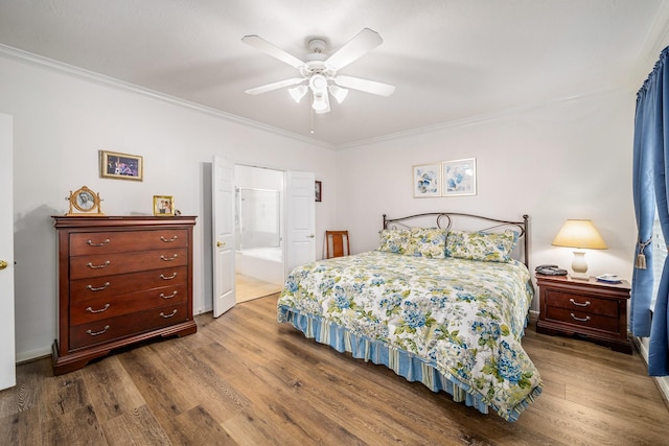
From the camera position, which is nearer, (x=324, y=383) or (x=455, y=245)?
(x=324, y=383)

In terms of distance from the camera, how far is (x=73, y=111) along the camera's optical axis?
2.59 metres

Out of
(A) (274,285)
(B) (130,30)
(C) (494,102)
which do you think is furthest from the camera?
(A) (274,285)

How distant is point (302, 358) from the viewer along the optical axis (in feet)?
8.09

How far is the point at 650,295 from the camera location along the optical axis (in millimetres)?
2172

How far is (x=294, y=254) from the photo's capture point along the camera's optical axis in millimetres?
4523

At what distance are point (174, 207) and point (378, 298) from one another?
2.44 meters

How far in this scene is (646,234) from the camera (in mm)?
2244

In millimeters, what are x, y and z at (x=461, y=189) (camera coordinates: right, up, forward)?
(1792, 472, 3939)

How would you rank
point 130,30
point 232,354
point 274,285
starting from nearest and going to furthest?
point 130,30, point 232,354, point 274,285

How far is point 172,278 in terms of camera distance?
283 cm

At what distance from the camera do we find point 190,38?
2111mm

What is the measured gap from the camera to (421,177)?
429cm

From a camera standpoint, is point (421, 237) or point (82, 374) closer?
point (82, 374)

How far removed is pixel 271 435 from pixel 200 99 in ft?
11.0

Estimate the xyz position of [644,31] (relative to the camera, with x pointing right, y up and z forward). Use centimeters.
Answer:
(222, 137, 200)

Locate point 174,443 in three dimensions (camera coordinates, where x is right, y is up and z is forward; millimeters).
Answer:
(-888, -1221, 1546)

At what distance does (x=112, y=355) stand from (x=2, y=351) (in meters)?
0.69

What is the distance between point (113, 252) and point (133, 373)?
102cm

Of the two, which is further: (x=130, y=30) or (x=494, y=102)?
(x=494, y=102)

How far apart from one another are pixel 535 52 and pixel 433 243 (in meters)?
2.18

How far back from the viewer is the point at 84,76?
2617mm

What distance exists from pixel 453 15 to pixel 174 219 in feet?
9.53
